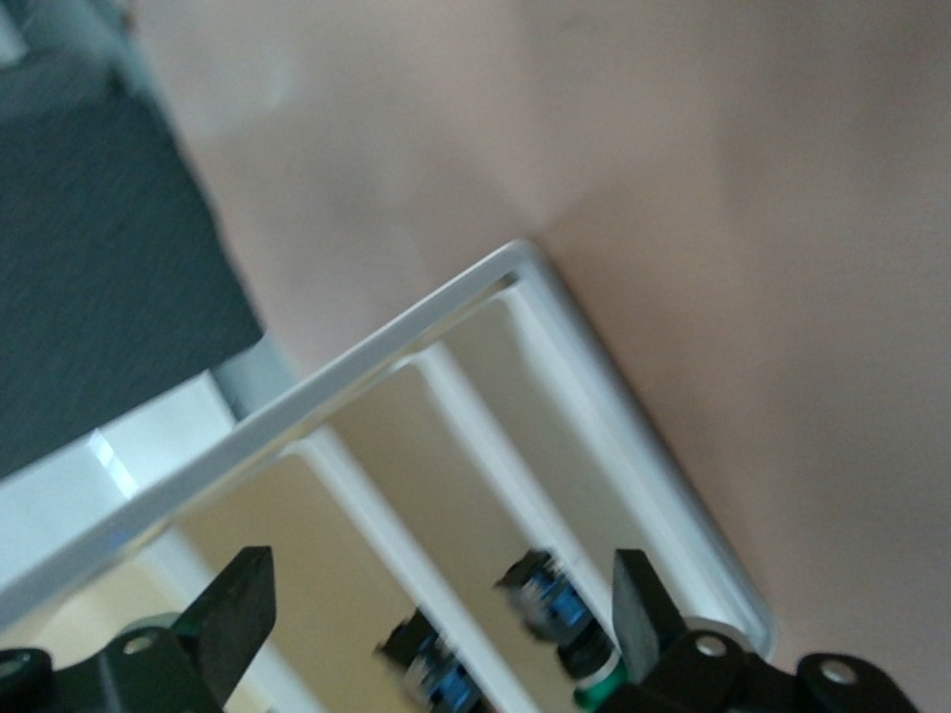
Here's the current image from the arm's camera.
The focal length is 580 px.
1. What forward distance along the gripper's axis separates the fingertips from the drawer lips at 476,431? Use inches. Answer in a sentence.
For the fingertips to be even with the drawer lips at 476,431, the arm must advance 4.6in.
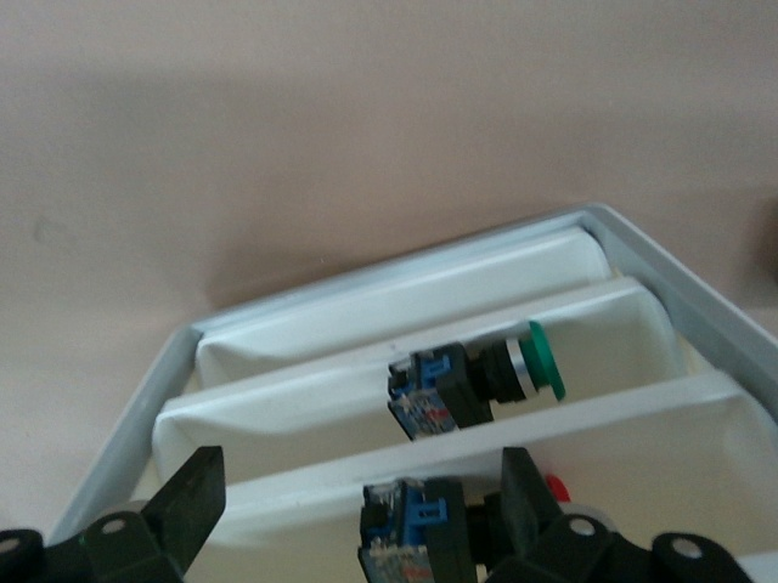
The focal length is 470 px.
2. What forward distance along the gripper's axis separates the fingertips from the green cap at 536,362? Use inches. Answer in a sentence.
For the fingertips to be even with the green cap at 536,362, the arm must advance 1.7in.
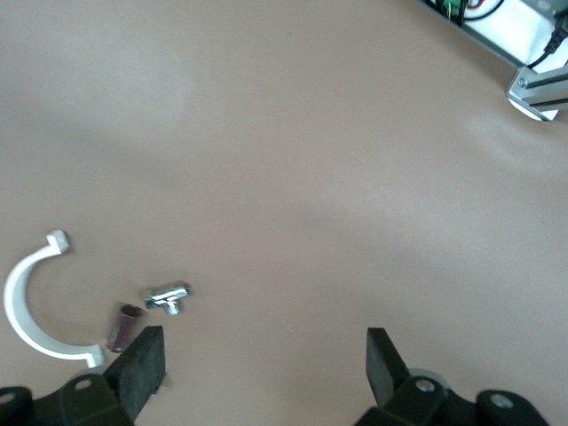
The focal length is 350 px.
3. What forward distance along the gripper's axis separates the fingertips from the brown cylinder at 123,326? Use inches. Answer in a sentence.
For the fingertips to be even with the brown cylinder at 123,326, the arm must advance 11.7in.
